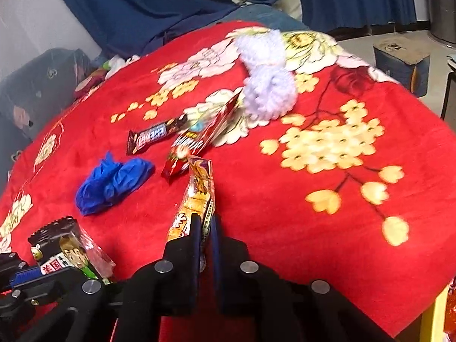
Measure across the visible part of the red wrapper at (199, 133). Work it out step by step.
Real size ≈ 10.6 cm
Edges: (161, 174), (239, 92)
Apparent size = sqrt((239 - 161)^2 + (174 - 92)^2) = 113 px
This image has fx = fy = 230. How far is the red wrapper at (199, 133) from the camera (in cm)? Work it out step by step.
Distance from the camera = focal length * real size / apparent size = 230 * 10.6 / 113 = 21.6 cm
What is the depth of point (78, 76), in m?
1.504
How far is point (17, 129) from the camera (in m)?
1.045
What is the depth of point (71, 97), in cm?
142.6
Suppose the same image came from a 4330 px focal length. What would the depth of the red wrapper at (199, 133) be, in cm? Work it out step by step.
Distance from the camera = focal length * real size / apparent size = 4330 * 10.6 / 113 = 406.2 cm
